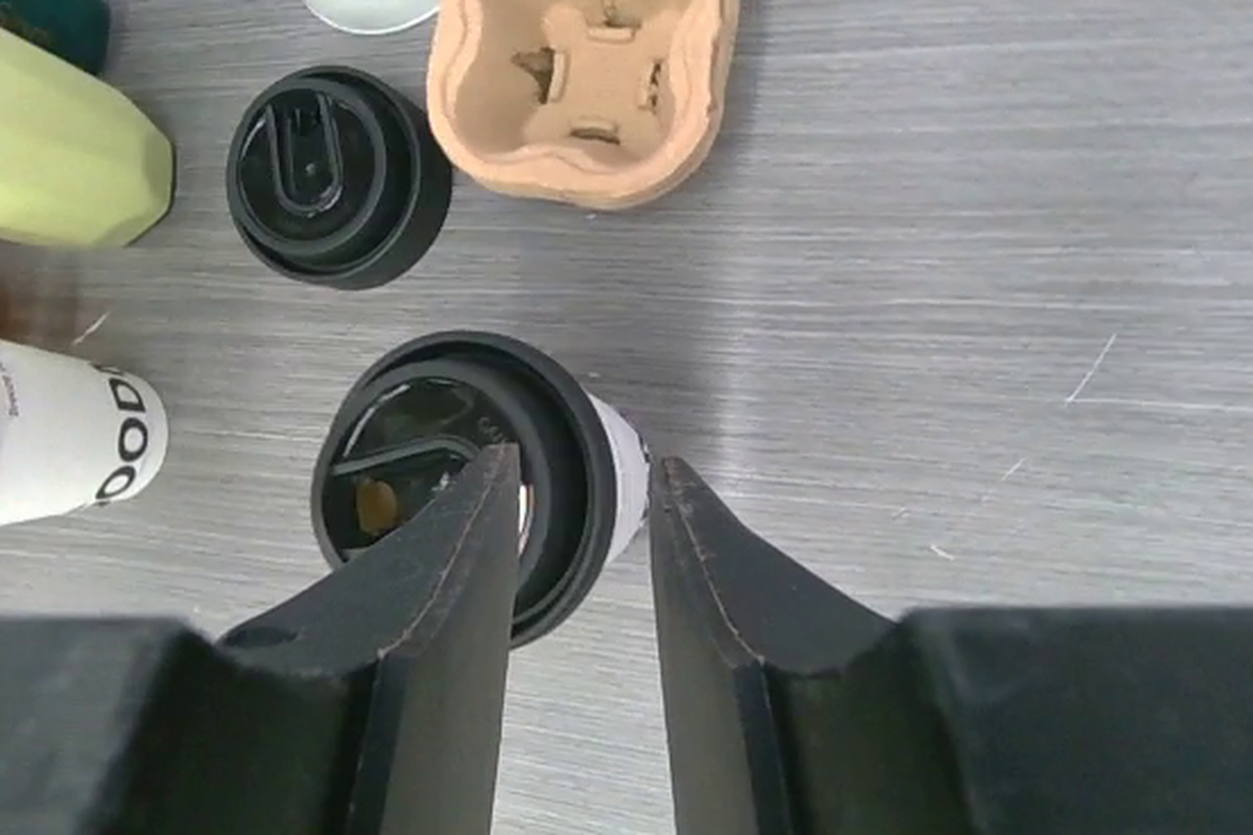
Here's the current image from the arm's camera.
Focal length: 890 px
Q: How wide must the gripper open to fit around the black lid at (337, 180) (centimeters)? A rough figure will do.
A: 9 centimeters
